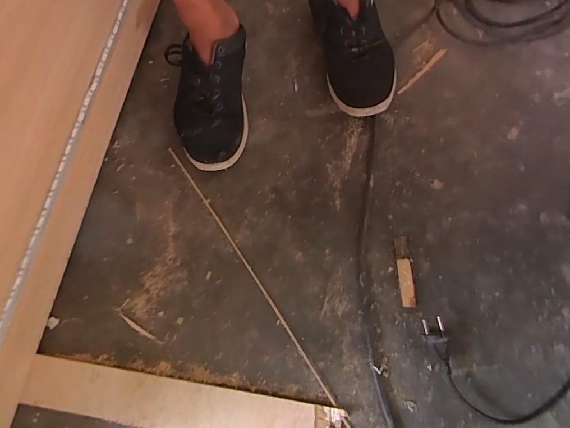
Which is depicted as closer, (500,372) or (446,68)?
(500,372)

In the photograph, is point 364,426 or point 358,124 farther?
point 358,124

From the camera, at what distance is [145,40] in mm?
590

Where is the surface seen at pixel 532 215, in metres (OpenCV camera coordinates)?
(0.362, 0.003, 0.513)

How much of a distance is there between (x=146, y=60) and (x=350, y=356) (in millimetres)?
563

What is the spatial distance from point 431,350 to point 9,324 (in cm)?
50.9

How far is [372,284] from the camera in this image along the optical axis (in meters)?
0.478

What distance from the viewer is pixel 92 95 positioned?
0.487 meters

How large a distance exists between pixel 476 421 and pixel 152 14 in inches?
30.29

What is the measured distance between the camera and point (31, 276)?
42.5cm

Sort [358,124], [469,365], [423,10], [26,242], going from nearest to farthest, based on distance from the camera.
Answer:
[26,242], [469,365], [358,124], [423,10]

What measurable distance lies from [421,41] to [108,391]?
705 mm

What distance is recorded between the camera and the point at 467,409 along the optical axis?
0.430 m

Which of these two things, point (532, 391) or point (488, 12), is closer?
point (532, 391)

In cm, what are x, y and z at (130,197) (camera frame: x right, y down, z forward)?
(-23.1, -2.5, 52.5)

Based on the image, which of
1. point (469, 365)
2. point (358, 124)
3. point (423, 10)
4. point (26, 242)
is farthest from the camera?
point (423, 10)

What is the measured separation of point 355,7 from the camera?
20.20 inches

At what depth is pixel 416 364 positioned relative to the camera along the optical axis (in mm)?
453

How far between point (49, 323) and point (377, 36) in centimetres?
62.9

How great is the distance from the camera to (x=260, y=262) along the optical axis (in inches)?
19.39

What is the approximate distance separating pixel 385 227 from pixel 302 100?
0.241m

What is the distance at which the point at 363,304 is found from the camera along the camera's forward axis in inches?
18.45

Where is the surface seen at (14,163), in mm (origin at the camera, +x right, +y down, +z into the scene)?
(-292, -54, 379)
